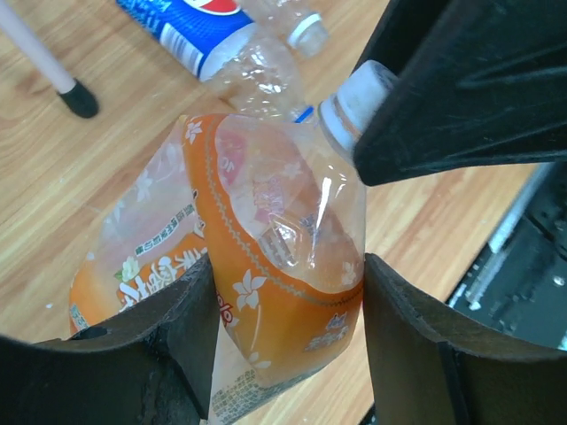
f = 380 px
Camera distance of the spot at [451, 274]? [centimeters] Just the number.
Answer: 33.8
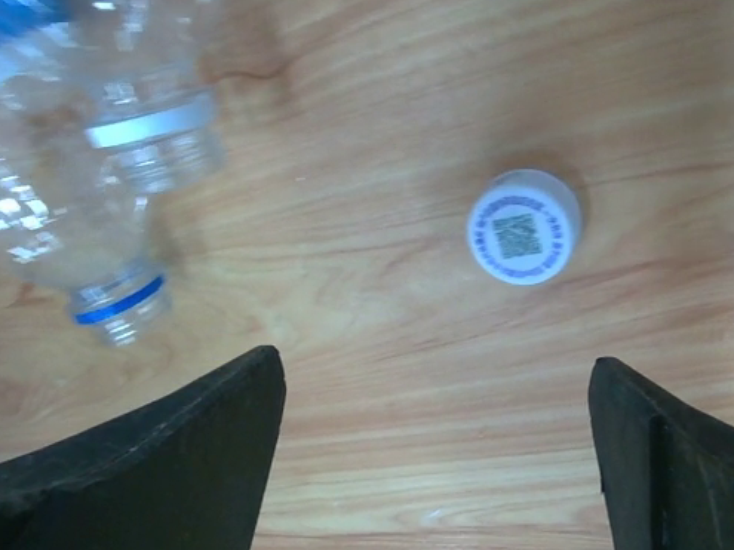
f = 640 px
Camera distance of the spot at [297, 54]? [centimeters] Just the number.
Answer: 18.6
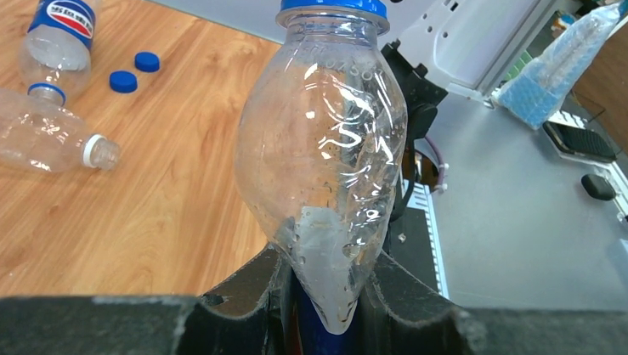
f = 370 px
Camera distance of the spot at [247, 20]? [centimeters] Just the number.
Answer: 69.9
